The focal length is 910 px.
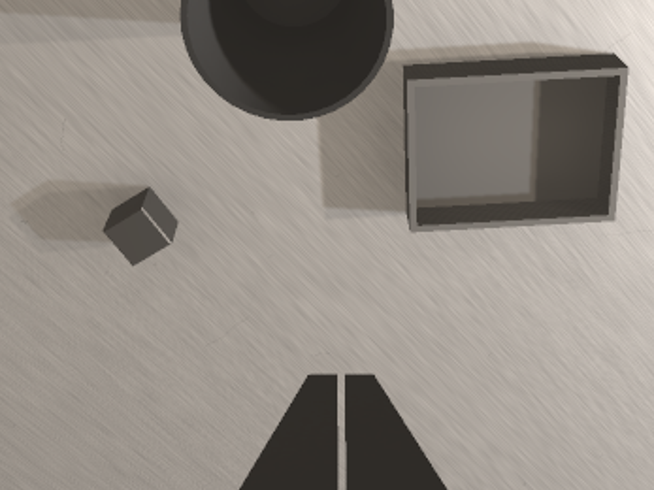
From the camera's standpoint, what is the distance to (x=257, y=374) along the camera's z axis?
1.952ft

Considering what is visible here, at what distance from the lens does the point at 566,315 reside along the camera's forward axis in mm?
575

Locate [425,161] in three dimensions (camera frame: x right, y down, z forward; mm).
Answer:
(56, -48, 519)

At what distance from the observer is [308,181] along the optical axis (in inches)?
20.78

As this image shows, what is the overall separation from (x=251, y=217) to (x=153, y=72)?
103 millimetres

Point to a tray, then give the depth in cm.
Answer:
[513,142], 51.3 cm

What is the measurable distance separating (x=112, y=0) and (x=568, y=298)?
32.4 cm

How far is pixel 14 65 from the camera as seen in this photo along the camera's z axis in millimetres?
491

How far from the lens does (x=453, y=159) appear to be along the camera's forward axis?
1.700 feet

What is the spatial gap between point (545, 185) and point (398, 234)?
0.298 ft

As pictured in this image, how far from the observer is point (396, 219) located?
54.0 cm

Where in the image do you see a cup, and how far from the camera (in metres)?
[287, 16], 0.475 metres

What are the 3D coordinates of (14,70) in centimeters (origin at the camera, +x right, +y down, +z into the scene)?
(-17.0, -9.5, 49.3)

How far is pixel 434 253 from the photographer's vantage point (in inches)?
21.74

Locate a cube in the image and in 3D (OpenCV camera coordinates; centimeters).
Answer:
[140, 227], at (-10.4, -1.0, 51.0)

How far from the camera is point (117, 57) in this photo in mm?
490
